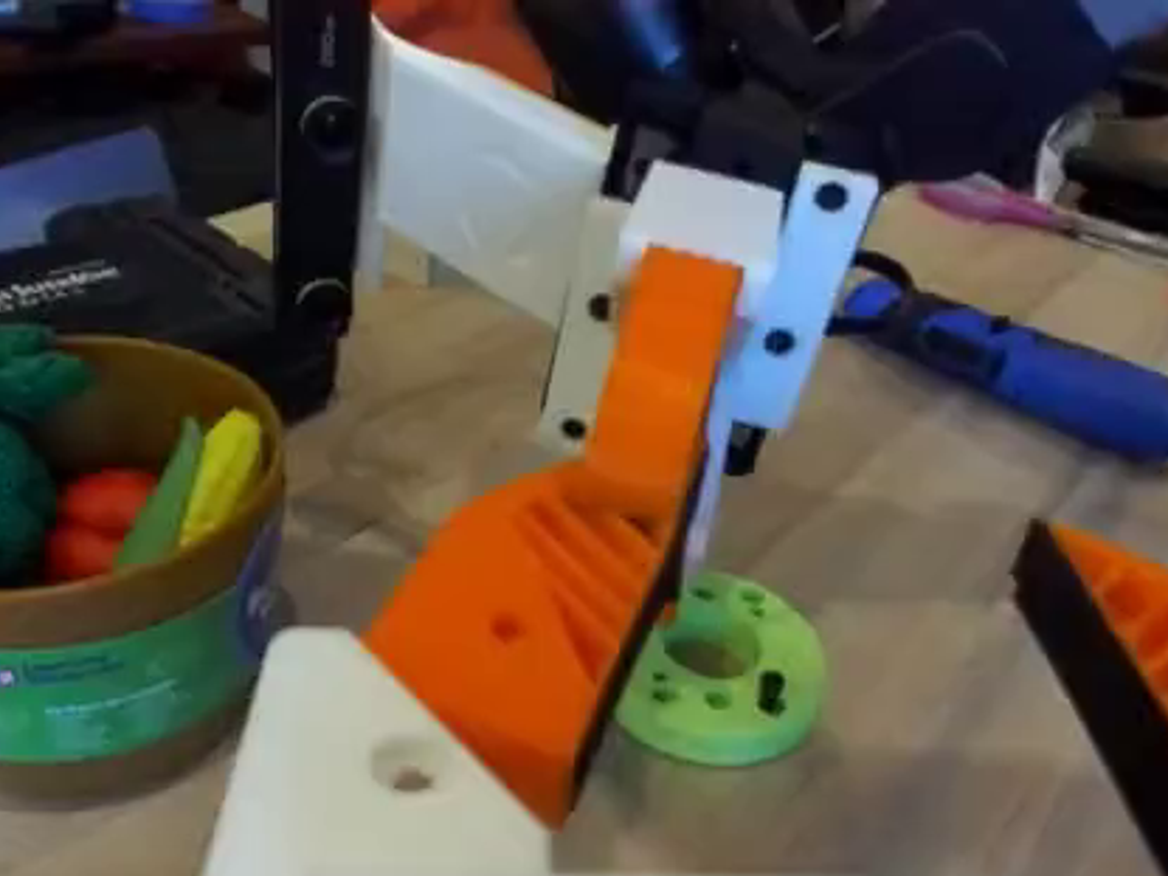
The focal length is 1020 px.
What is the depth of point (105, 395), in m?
0.366
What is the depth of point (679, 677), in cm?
36.9
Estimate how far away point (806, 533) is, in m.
0.478
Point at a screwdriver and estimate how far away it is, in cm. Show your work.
Position in the image: (1110, 404)
Opposite edges: (1027, 416), (1059, 338)
Apparent size = √((1059 - 1027)² + (416 - 338)²) = 84 px
Real size ≈ 4.7 cm
Distance from the camera = focal length × real size / apparent size = 1020 × 4.7 / 84 = 57.1 cm
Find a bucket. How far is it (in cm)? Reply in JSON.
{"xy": [60, 688], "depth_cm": 28.3}
